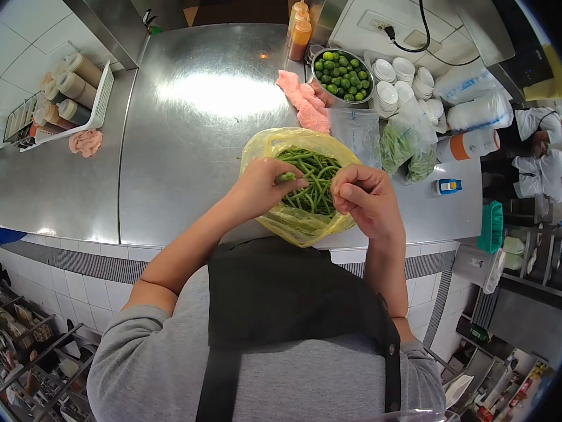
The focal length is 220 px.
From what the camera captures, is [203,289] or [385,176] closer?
[203,289]

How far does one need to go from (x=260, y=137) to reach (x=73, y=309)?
262.2 centimetres

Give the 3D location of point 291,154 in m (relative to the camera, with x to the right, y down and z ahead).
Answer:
(0.023, -0.118, 0.442)

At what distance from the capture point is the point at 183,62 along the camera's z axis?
0.506 m

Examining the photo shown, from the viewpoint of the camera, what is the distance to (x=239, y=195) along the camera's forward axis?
29.1 cm

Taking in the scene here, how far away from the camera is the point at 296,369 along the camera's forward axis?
15.9 cm

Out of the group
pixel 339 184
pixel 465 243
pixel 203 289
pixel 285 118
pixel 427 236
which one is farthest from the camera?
pixel 465 243

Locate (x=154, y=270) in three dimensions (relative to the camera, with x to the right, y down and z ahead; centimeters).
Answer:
(-20.4, 9.7, 29.8)

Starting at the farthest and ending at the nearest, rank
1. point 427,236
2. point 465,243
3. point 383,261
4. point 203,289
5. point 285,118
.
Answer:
point 465,243 → point 427,236 → point 285,118 → point 383,261 → point 203,289

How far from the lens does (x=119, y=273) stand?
138.5 centimetres

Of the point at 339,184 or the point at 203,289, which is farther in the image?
the point at 339,184

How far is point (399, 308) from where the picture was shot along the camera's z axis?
1.104 feet

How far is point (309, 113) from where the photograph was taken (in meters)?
0.516

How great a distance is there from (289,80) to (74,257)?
218.4 cm

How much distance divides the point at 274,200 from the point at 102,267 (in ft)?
6.474

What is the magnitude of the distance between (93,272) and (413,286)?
292.6 cm

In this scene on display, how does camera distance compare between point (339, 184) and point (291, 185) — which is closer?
point (339, 184)

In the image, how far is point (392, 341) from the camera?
0.199 meters

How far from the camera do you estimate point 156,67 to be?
1.615ft

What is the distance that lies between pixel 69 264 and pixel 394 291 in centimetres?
241.0

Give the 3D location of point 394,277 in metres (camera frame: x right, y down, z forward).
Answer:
(0.194, 0.112, 0.320)

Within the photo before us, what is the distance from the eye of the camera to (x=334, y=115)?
1.709 feet

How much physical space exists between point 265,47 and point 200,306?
0.704 metres
